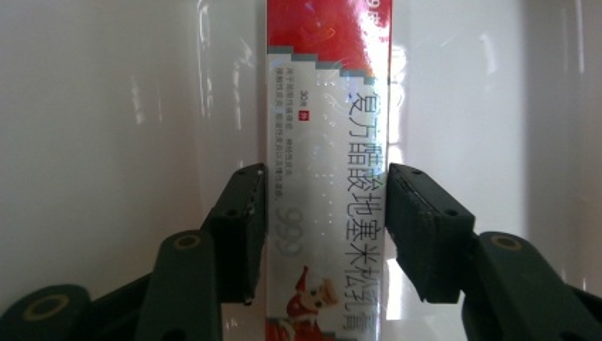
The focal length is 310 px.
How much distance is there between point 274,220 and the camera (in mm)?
87

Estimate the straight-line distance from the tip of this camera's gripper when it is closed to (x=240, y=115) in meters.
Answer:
0.047

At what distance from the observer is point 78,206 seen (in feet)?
0.436

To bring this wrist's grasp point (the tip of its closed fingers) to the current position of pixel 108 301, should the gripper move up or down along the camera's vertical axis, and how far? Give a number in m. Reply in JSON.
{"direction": "down", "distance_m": 0.019}

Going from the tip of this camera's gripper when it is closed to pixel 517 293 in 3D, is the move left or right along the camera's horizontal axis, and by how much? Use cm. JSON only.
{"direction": "right", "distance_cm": 2.8}

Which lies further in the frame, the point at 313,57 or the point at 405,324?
the point at 405,324

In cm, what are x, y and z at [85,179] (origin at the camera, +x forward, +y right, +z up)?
(13.2, -9.2, -0.4)

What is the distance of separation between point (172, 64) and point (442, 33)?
111 millimetres

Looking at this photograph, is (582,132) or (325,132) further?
(582,132)

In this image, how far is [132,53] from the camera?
0.126m

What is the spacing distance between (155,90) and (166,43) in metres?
0.020

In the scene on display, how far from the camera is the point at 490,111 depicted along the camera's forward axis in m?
0.127

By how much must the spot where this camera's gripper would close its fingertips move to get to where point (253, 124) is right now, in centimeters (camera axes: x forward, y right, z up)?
(1.5, -2.8, 2.5)

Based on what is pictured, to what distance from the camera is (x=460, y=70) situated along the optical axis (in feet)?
0.413

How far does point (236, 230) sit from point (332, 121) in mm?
39

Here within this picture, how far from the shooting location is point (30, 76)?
0.128m

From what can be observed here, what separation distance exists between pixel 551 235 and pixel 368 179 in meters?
0.104

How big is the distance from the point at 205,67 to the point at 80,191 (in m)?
0.076

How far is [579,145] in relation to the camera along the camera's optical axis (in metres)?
0.128

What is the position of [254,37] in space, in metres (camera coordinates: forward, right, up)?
(0.124, -0.018, 0.054)

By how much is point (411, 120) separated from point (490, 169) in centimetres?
4.0

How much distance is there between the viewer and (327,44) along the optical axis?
8.4cm

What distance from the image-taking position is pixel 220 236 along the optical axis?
71mm

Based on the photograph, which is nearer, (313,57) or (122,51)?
(313,57)

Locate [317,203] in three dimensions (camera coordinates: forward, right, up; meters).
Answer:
(0.086, 0.005, -0.009)
